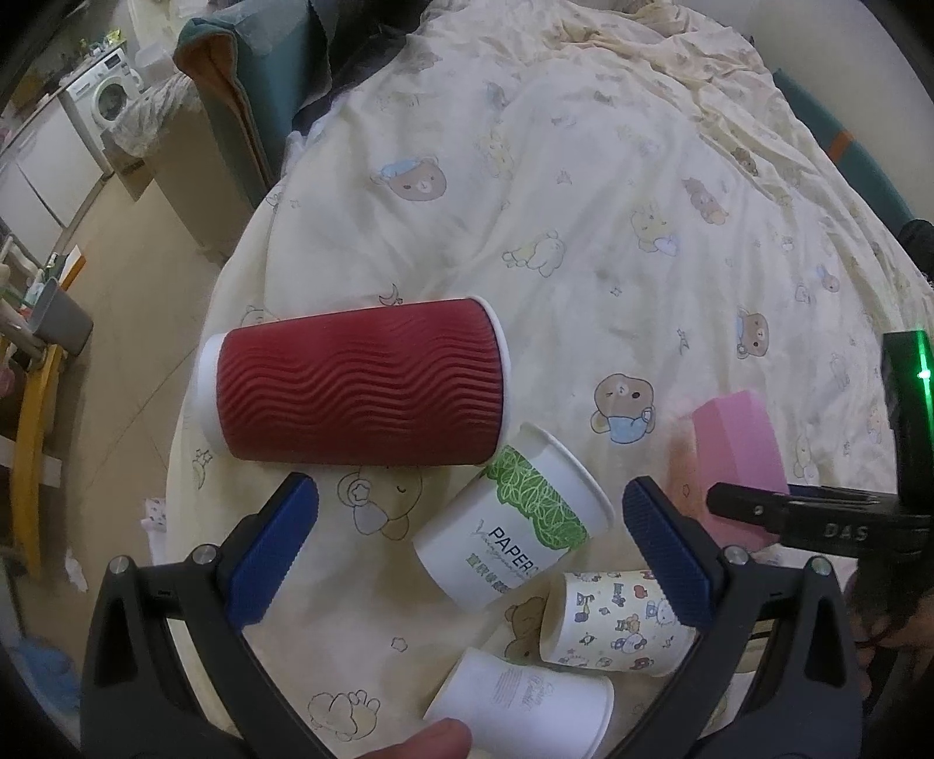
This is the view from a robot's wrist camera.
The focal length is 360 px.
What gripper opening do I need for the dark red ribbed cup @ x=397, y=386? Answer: Roughly 0.065 meters.
